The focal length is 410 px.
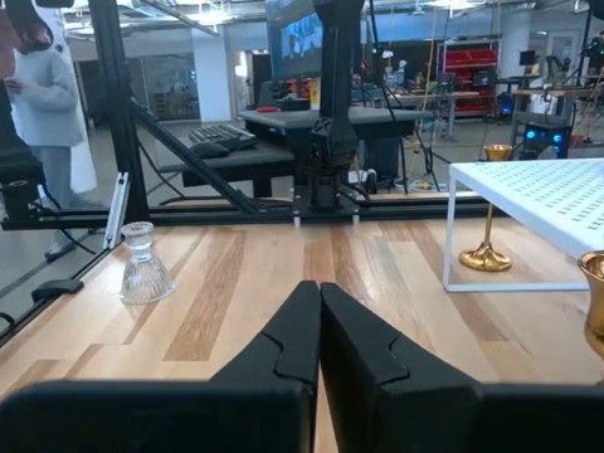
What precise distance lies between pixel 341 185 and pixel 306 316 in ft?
2.387

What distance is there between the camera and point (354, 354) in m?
0.069

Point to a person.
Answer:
(42, 87)

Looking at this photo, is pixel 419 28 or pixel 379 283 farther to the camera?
pixel 419 28

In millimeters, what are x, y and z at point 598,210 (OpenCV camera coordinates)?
(208, -11, 300)

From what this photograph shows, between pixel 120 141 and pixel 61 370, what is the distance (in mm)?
461

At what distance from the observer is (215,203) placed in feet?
2.768

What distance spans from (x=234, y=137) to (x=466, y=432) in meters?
1.164

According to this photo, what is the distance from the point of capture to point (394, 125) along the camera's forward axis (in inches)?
45.66

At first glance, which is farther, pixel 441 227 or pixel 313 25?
pixel 313 25

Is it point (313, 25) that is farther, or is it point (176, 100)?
point (176, 100)

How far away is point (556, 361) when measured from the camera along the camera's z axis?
0.382m

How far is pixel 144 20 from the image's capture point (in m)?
3.674

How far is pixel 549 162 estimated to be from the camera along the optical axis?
17.79 inches

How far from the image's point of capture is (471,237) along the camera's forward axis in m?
0.672

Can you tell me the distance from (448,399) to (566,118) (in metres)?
4.427

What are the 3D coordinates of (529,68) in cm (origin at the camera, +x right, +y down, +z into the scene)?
(220.7, -154.1, 413.2)

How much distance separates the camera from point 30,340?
0.425m
